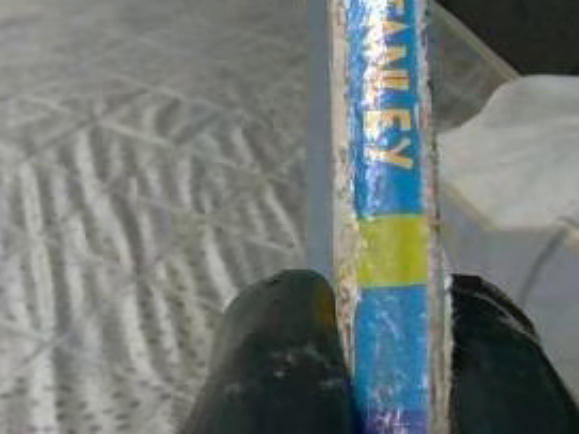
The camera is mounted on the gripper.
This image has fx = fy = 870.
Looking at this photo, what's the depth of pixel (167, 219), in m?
0.737 meters.
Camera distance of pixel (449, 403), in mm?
68 millimeters.
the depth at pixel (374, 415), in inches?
2.7 inches.
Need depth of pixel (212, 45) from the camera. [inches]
40.1 inches.
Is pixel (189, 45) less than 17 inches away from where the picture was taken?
No.
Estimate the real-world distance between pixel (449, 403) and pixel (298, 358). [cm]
1.3 centimeters.
